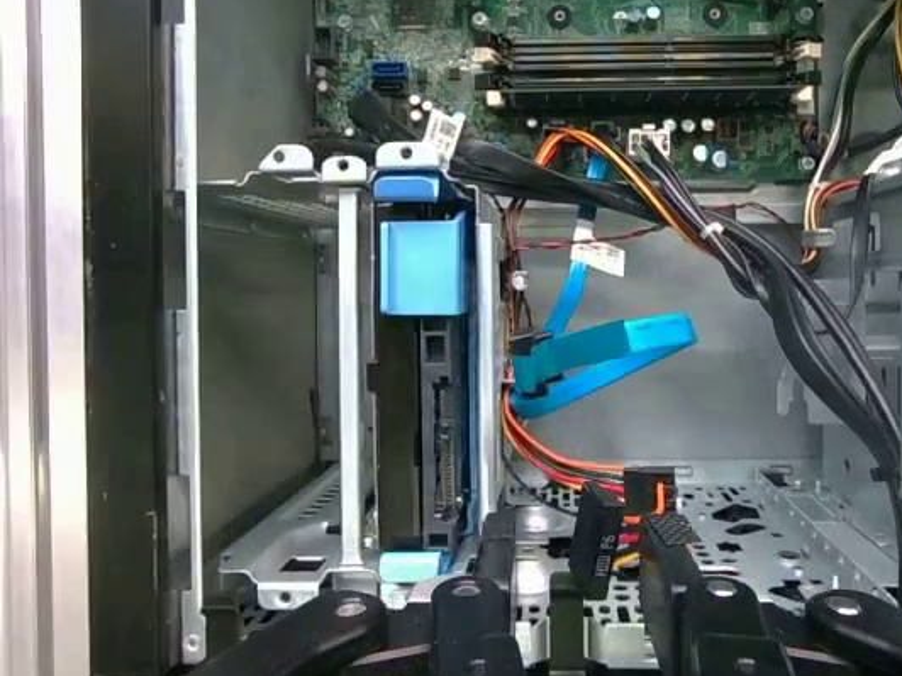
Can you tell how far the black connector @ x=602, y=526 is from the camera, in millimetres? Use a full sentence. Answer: In camera coordinates, the black connector @ x=602, y=526 has a depth of 165 millimetres.
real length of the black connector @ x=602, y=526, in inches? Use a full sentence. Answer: Measured along its longest side, the black connector @ x=602, y=526 is about 1.1 inches.
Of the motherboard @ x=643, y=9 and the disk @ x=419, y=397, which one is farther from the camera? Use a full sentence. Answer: Of the disk @ x=419, y=397 and the motherboard @ x=643, y=9, the one farther from the camera is the motherboard.
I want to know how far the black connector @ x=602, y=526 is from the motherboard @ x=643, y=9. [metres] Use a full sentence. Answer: The distance separating the black connector @ x=602, y=526 and the motherboard @ x=643, y=9 is roughly 0.252 metres.
